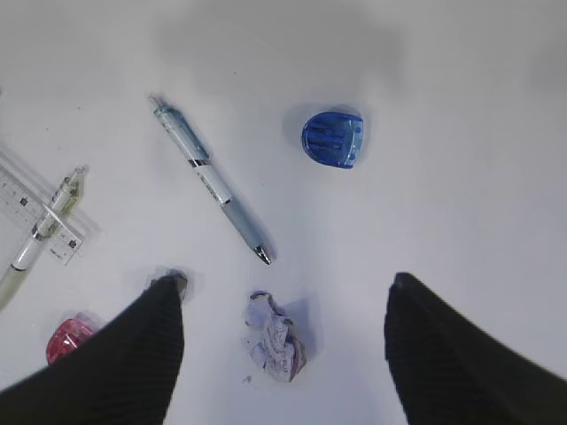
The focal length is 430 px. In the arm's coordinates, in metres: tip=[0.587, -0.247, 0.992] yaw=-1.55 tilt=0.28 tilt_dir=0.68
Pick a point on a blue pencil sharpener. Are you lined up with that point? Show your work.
Blue pencil sharpener: at (331, 136)
Where the gripper would land: (323, 174)
Offset right in the picture ≈ 0.007 m
Offset up in the picture ≈ 0.028 m
Picture right, in the arm's axes = (cos(yaw), sin(yaw)) = (cos(-1.55), sin(-1.55)) = (0.021, -1.000)
Picture up, in the arm's axes = (-sin(yaw), cos(yaw)) = (1.000, 0.021)
Move = offset right · picture right + offset up · picture up = 0.007 · (0.021, -1.000) + 0.028 · (1.000, 0.021) = (0.028, -0.006) m
Target = tip + move = (0.587, -0.247) + (0.028, -0.006) = (0.615, -0.253) m
Length of the move = √(0.028² + (-0.006)²) = 0.029 m
Lined up (within 0.02 m)? 0.029 ≥ 0.02, so no
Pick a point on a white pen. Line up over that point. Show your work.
White pen: at (168, 115)
Where the gripper would land: (323, 174)
Offset right in the picture ≈ -0.111 m
Offset up in the picture ≈ 0.041 m
Picture right, in the arm's axes = (cos(yaw), sin(yaw)) = (cos(-1.55), sin(-1.55)) = (0.021, -1.000)
Picture up, in the arm's axes = (-sin(yaw), cos(yaw)) = (1.000, 0.021)
Move = offset right · picture right + offset up · picture up = -0.111 · (0.021, -1.000) + 0.041 · (1.000, 0.021) = (0.039, 0.112) m
Target = tip + move = (0.587, -0.247) + (0.039, 0.112) = (0.626, -0.135) m
Length of the move = √(0.039² + 0.112²) = 0.119 m
Lined up already (within 0.02 m)? 0.119 ≥ 0.02, so no
